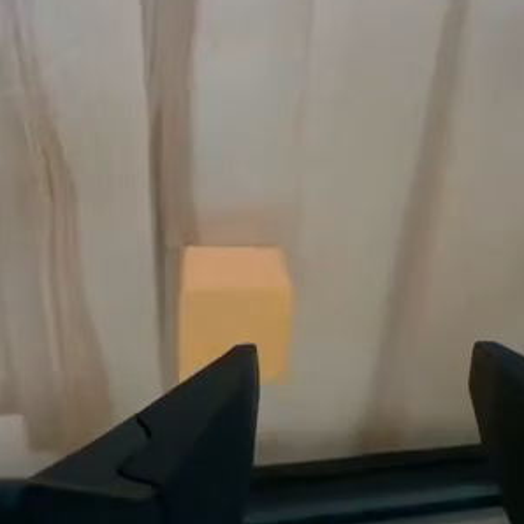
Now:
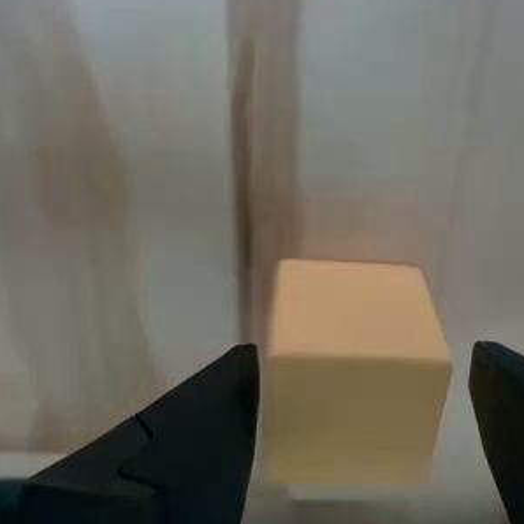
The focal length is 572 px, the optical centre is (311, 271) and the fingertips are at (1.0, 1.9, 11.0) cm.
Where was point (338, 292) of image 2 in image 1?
[225, 262]
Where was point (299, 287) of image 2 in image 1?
[199, 260]
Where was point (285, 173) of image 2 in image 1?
[188, 186]
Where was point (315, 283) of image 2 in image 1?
[210, 263]
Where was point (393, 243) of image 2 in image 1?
[261, 233]
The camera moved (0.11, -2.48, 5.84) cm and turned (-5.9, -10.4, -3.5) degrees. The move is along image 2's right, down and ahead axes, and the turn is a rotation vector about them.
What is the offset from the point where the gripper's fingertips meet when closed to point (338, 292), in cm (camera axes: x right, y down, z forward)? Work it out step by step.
Match in image 1: (225, 262)
Lens distortion: small
With the camera's turn undone = (225, 262) rotated by (5.9, 10.4, 3.5) degrees = (332, 201)
Shift in y = 201 - 292 = -91 px
Pixels from centre = 201 - 271 = -70 px
Depth = (focal length · move down - pixels from centre · move ahead) / shift = (572 · (-2.48) - (-70) · 5.84) / (-91) = (-1418.56 - (-408.8)) / (-91) = -1009.76 / (-91) = 11.1 cm
Right of the camera = (x - centre x) · depth / focal length = (338 - 311) · 11.1 / 572 = 0.5 cm
Down from the camera = (y - centre y) · depth / focal length = (292 - 271) · 11.1 / 572 = 0.4 cm
Offset = (right, down, depth) - fingertips = (0.5, 0.4, 11.1) - (1.0, 1.9, 11.0) = (-0.5, -1.5, 0.1) cm
Would the fingertips close on that exact spot? maybe
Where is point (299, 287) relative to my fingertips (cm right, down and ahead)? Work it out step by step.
Match in image 1: (199, 260)
Lens distortion: small
With the camera's turn undone = (199, 260) rotated by (5.9, 10.4, 3.5) degrees = (306, 198)
Shift in y = 198 - 287 = -89 px
Pixels from centre = 198 - 271 = -73 px
Depth = (focal length · move down - pixels from centre · move ahead) / shift = (572 · (-2.48) - (-73) · 5.84) / (-89) = (-1418.56 - (-426.32)) / (-89) = -992.24 / (-89) = 11.1 cm
Right of the camera = (x - centre x) · depth / focal length = (299 - 311) · 11.1 / 572 = -0.2 cm
Down from the camera = (y - centre y) · depth / focal length = (287 - 271) · 11.1 / 572 = 0.3 cm
Offset = (right, down, depth) - fingertips = (-0.2, 0.3, 11.1) - (1.0, 1.9, 11.0) = (-1.2, -1.6, 0.1) cm
Would the fingertips close on that exact spot? maybe
